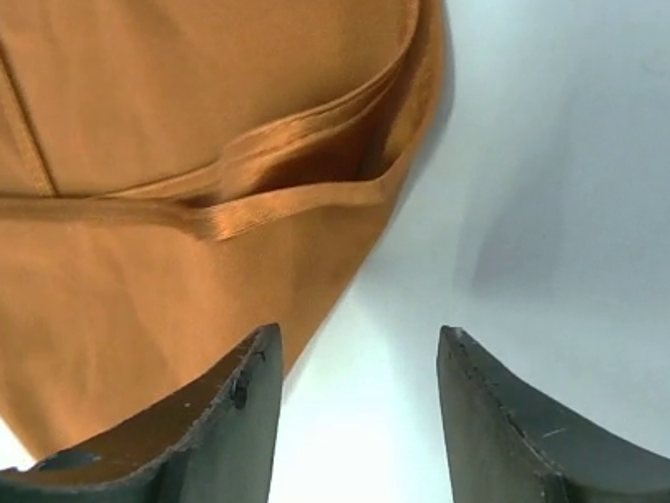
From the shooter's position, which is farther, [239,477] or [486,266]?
[486,266]

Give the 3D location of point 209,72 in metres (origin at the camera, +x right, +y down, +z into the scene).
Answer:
(-0.036, -0.052, 0.193)

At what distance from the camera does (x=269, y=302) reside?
19.5cm

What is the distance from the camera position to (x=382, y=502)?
0.660 feet

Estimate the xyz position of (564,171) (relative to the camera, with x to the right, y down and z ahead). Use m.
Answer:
(0.053, -0.018, 0.149)

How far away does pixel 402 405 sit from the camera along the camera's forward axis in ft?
0.625

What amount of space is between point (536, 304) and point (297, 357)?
7.5 cm

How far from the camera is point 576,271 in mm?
153

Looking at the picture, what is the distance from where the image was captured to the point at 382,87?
0.160 m

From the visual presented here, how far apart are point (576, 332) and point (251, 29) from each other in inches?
4.62

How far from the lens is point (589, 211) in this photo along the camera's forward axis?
14.8cm

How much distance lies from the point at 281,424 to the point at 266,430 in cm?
9.9

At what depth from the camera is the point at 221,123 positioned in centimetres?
19.4

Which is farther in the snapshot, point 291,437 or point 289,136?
point 291,437

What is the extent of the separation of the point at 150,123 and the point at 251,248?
2.14 inches

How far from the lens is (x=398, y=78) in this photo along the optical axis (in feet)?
0.528

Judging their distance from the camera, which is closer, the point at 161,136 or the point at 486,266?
the point at 486,266
